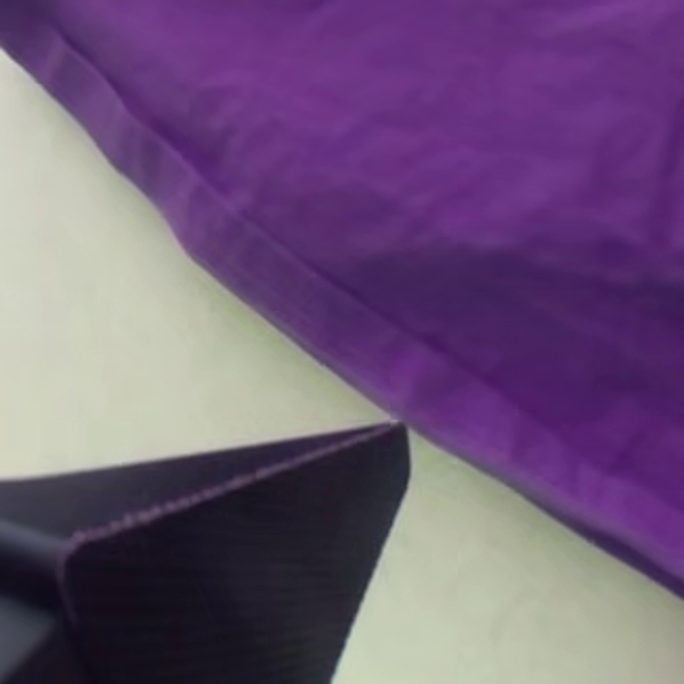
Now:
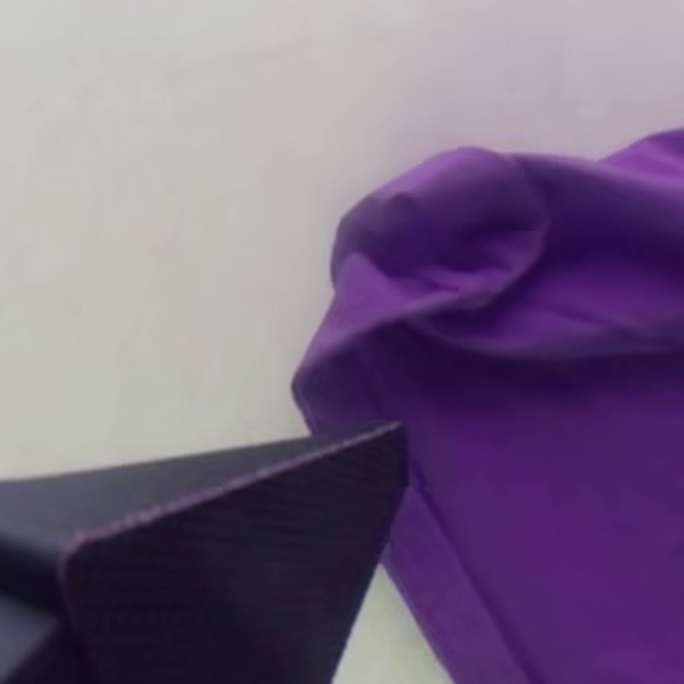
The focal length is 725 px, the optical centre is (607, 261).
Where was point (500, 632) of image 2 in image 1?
[232, 230]
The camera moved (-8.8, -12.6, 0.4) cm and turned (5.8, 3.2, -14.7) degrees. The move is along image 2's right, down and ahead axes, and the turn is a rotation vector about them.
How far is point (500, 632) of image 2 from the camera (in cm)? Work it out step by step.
Match in image 1: (232, 230)
Lens distortion: too large to triangulate
Depth ≈ 18.7 cm
